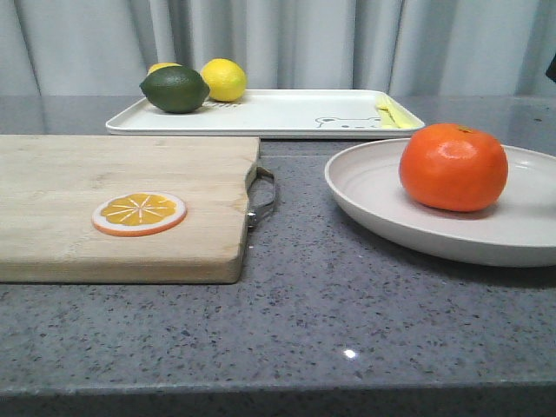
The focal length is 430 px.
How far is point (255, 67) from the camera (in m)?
0.738
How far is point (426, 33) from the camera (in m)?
0.739
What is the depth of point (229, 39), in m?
0.809
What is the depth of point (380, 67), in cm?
73.9
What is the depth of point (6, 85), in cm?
73.5
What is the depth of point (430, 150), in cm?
28.7
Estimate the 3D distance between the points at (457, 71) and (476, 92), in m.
0.053
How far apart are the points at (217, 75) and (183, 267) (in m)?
0.482
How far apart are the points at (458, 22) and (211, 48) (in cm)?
45.1
